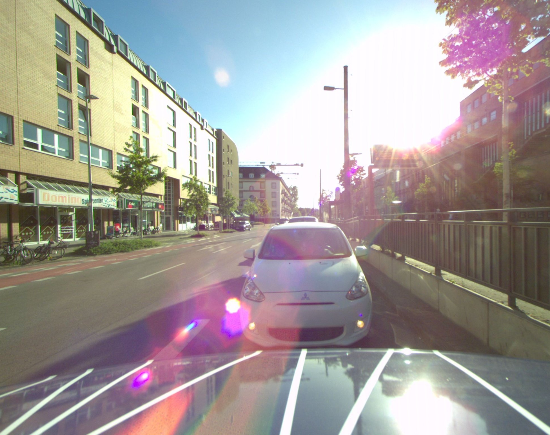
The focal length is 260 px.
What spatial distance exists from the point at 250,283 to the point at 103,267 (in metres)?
10.3

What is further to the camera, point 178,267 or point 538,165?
point 538,165

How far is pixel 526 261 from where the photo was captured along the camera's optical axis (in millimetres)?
2045

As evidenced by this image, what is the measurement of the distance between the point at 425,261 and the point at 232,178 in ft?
190

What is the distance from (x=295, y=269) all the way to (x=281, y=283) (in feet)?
1.57

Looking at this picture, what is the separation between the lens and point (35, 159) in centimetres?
1858

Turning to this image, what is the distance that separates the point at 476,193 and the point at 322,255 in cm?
5190

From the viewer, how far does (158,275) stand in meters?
8.81

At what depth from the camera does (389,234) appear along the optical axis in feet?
19.2

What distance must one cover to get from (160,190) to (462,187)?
46.5m

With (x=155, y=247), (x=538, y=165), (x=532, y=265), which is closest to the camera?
(x=532, y=265)

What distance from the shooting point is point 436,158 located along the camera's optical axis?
1933 inches

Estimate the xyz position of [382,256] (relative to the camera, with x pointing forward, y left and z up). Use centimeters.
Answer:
(631, -280, -101)

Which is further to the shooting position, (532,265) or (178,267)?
(178,267)

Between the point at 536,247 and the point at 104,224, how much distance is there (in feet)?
94.4

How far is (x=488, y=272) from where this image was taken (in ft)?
8.27

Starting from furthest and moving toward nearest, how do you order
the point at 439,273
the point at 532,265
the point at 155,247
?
the point at 155,247 > the point at 439,273 > the point at 532,265

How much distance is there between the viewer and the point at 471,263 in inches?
109

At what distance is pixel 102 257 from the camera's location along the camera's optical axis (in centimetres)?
1502

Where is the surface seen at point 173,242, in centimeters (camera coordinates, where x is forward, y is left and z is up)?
(2308, 839, -216)

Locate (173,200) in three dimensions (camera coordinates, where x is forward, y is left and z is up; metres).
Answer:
(37.47, 13.61, 2.35)

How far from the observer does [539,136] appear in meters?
28.2

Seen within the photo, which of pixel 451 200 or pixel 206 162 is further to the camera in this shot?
pixel 206 162
